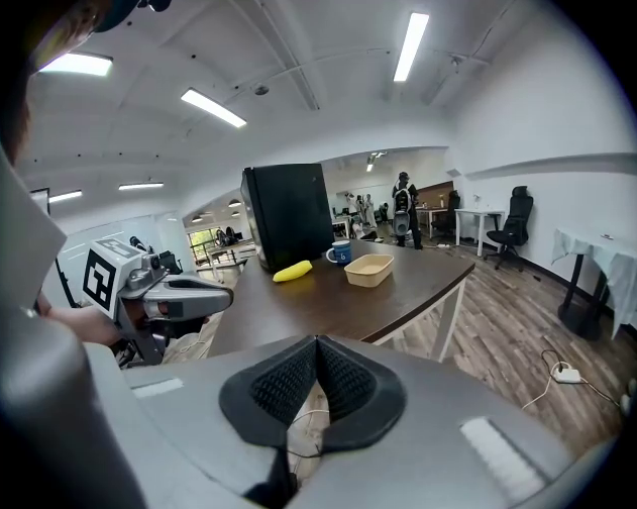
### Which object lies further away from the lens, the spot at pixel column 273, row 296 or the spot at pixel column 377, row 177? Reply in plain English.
The spot at pixel column 377, row 177 lies farther out.

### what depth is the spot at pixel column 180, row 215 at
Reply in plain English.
It's about 3.695 m away.

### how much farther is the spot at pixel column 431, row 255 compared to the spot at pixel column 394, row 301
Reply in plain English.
The spot at pixel column 431, row 255 is farther by 0.208 m.

